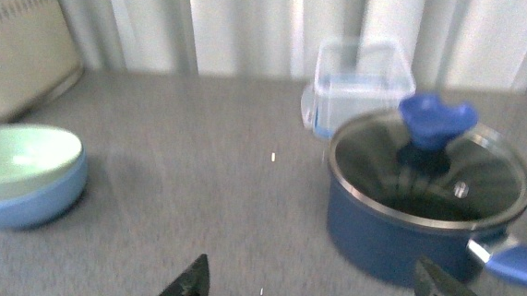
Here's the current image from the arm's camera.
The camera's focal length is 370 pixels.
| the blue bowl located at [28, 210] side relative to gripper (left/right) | left |
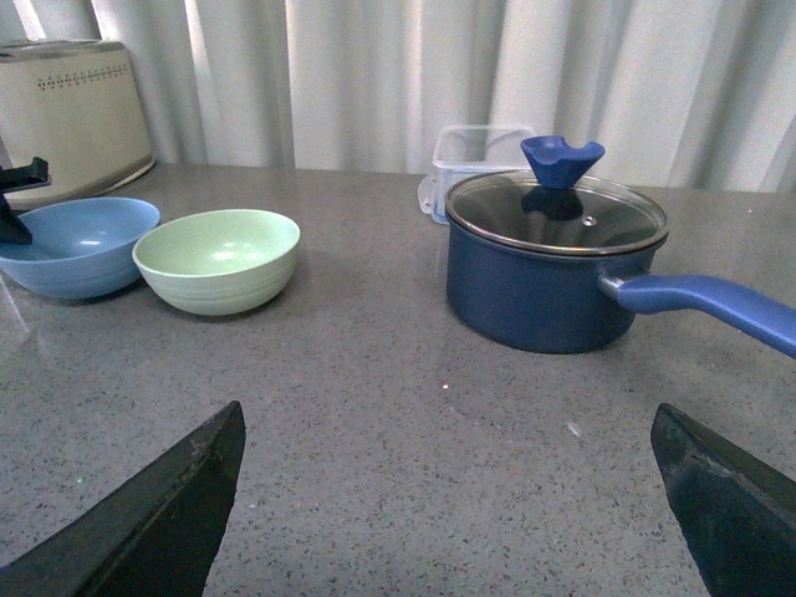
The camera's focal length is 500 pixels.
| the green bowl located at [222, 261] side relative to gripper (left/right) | left |
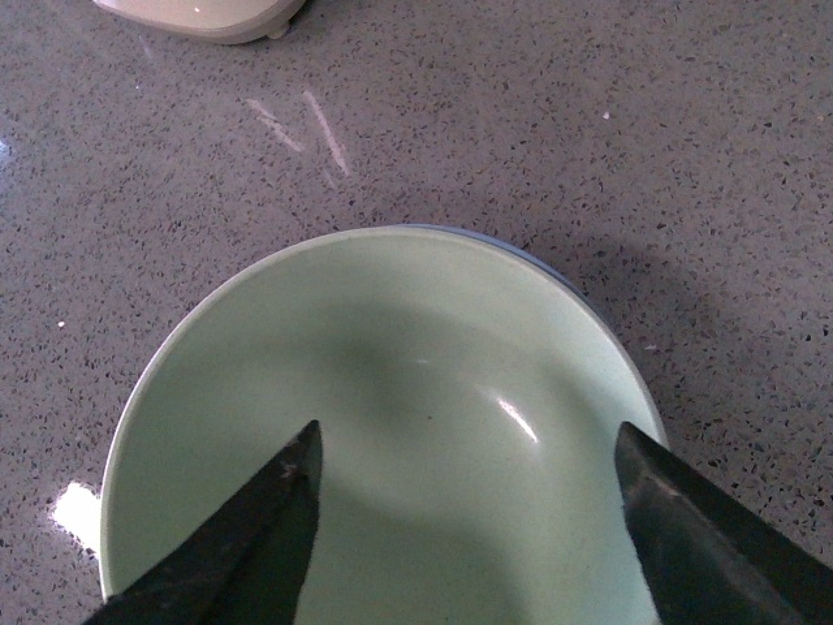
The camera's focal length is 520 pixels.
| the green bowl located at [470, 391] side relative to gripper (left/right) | right |
